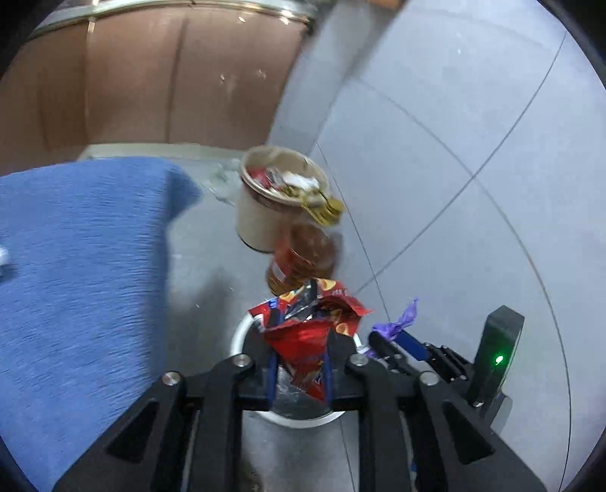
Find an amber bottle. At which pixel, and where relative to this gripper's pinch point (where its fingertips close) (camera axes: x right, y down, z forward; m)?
(303,261), offset (0.009, -0.017, 0.449)

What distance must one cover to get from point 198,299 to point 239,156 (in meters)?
0.70

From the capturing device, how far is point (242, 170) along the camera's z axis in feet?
1.92

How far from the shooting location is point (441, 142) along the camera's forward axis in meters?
0.32

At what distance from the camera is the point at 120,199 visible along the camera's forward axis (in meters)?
0.19

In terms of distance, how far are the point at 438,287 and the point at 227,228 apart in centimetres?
70.0

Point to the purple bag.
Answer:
[402, 322]

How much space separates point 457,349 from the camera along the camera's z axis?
279 millimetres

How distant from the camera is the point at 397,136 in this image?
425mm

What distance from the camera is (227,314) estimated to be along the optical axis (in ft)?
2.09

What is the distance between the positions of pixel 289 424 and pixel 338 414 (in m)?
0.09

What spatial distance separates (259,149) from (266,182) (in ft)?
0.40

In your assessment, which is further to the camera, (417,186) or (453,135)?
(417,186)

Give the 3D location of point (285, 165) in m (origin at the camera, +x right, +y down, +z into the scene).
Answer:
(-0.047, -0.298, 0.743)

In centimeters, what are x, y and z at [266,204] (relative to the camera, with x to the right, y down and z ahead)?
(-8.8, -13.3, 60.4)

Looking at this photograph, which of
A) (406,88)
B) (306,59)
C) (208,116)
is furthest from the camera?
(208,116)

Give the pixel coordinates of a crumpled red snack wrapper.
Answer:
[309, 326]

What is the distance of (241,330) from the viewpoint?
0.36 meters

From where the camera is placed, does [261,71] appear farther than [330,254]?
Yes

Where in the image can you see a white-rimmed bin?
(242, 333)

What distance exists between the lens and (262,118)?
2.818 feet

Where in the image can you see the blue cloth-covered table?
(76,273)
